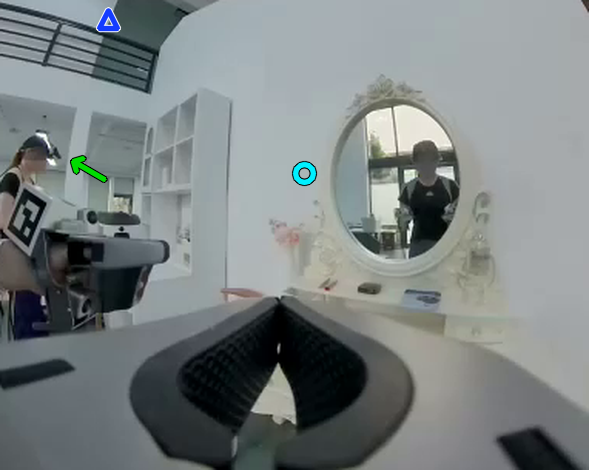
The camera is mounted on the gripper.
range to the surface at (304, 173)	1056 millimetres.
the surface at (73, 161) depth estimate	1974 millimetres.
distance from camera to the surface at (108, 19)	1854 millimetres.
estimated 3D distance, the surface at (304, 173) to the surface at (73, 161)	2821 millimetres.
